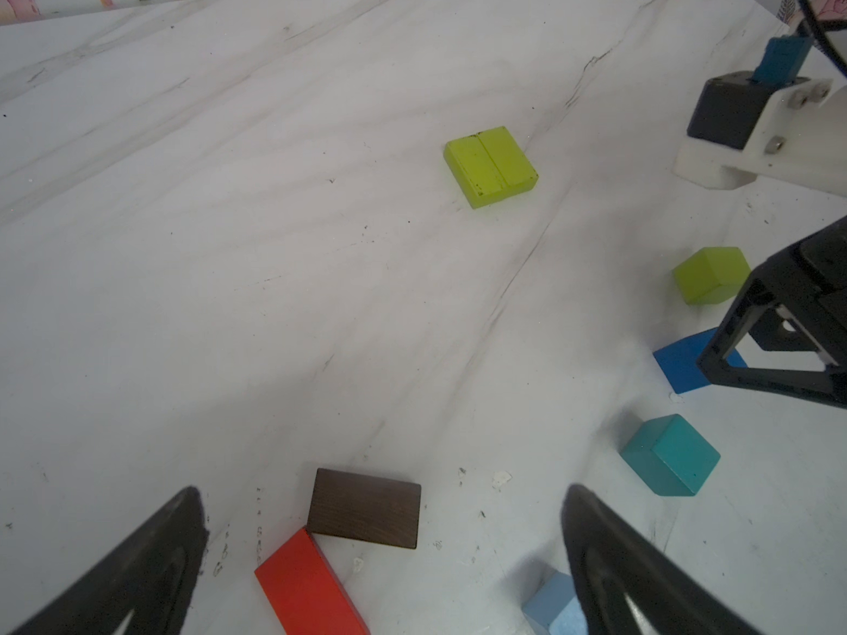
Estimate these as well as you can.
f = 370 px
right or left: which way should the teal cube at pixel x=674, y=459 be moved, in this photo, to come into line with the gripper?
A. left
B. right
A. left

To be placed on the blue cube at pixel x=678, y=357, does the teal cube at pixel x=674, y=459 have to go down or up in the frame?
A. up
B. down
A. up

In this image, should the gripper shift left or right to narrow the gap between itself and the blue cube at pixel x=678, y=357?
A. left
B. right
B. right

